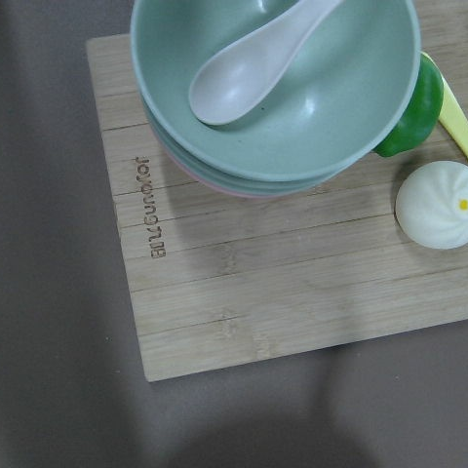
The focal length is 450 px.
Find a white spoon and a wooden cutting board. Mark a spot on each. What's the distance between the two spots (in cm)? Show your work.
White spoon: at (241, 73), depth ≈ 25.0 cm
Wooden cutting board: at (239, 282), depth ≈ 31.9 cm
Difference in the image plane ≈ 12.3 cm
Depth difference = 31.9 - 25.0 = 6.9 cm
Distance = √(difference in the image plane² + depth difference²) = √(12.3² + 6.9²) = 14.1 cm
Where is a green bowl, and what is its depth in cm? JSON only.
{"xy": [345, 90], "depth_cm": 25.3}
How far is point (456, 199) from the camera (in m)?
0.294
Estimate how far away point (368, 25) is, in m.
0.240
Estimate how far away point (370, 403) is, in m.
0.332
